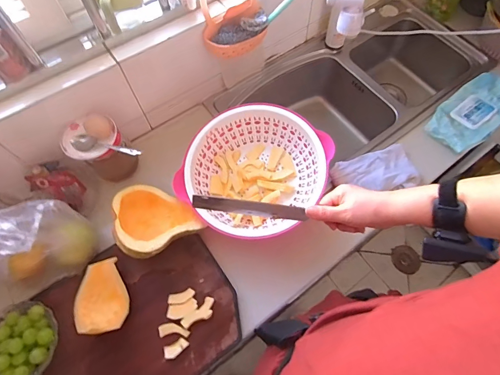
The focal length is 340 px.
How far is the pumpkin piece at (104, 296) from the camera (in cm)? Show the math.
Edge pixels: (103, 260), (102, 333)
Actual size ≈ 13.6 cm
Size in the image = √((103 - 102)² + (333 - 260)²) = 73 px
Distance = focal length · actual size / size in the image = 340 · 13.6 / 73 = 63.3 cm
